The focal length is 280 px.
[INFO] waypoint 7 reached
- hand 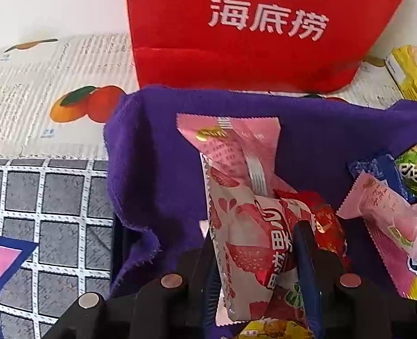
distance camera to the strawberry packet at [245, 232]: 10.3 cm
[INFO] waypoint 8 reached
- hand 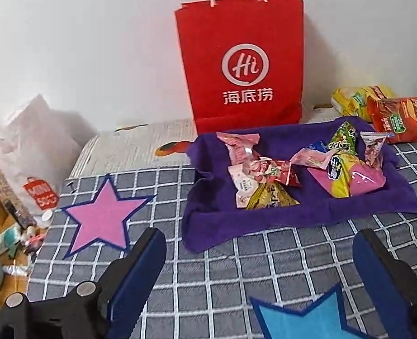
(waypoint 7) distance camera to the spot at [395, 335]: 5.7 cm
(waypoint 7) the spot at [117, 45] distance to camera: 29.9 cm
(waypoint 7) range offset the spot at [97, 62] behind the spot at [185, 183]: 6.9 cm
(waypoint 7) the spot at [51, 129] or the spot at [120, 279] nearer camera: the spot at [120, 279]
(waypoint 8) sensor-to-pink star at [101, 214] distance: 46.1 cm
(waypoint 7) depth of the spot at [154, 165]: 21.5 cm
